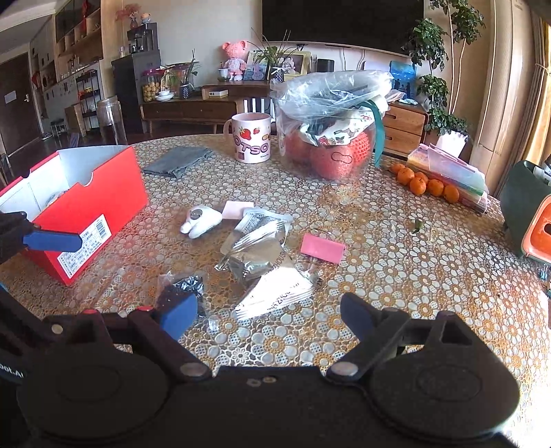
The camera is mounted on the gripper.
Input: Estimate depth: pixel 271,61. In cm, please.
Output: Depth: 161.8 centimeters.
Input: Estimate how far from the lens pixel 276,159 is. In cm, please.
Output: The depth is 53.1 centimeters.
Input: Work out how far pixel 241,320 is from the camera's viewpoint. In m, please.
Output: Roughly 0.241 meters from the viewpoint.
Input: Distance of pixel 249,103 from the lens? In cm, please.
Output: Roughly 184.4 centimeters from the viewpoint.
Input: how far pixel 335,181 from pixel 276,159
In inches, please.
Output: Around 5.7 inches.
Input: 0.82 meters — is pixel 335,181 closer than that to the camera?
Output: Yes
